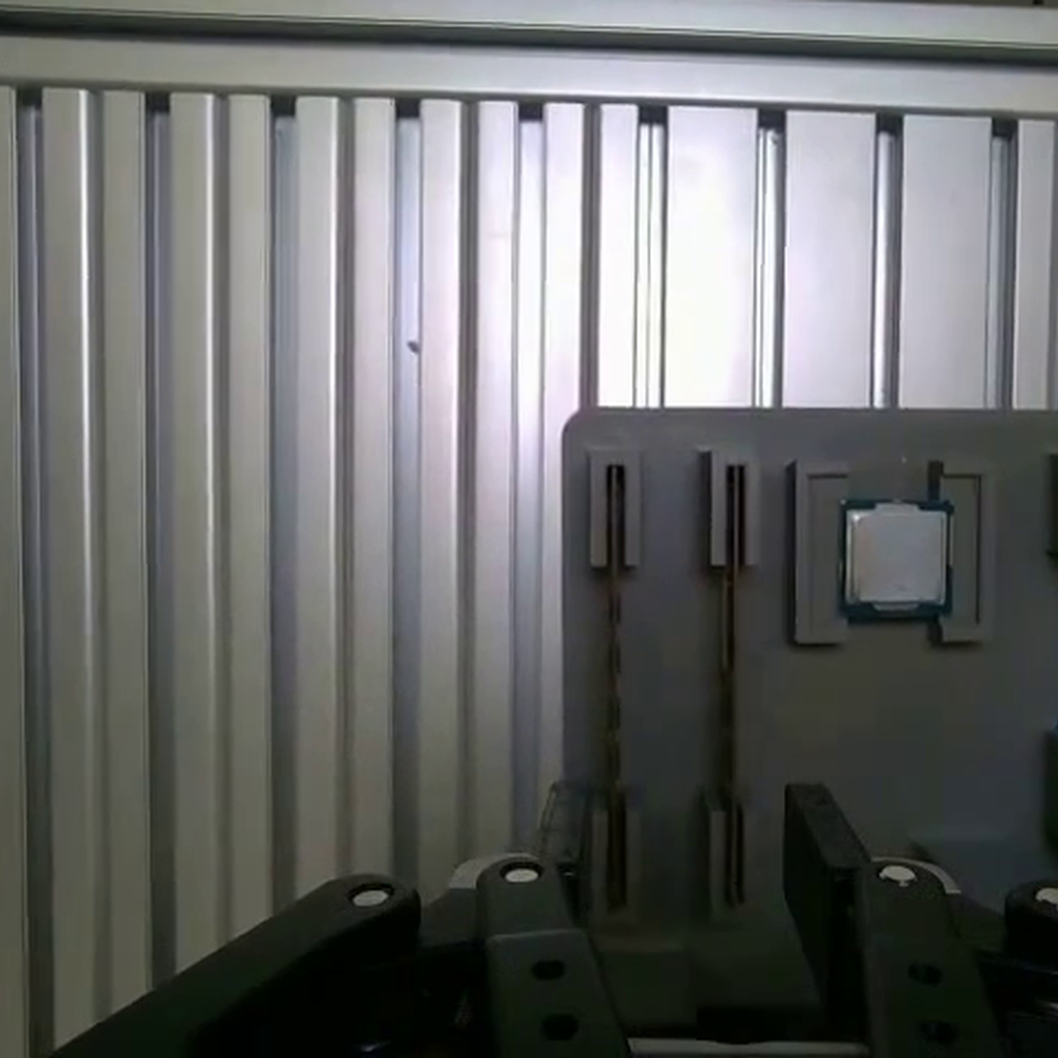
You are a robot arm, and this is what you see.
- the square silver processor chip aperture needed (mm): 33
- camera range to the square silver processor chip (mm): 272
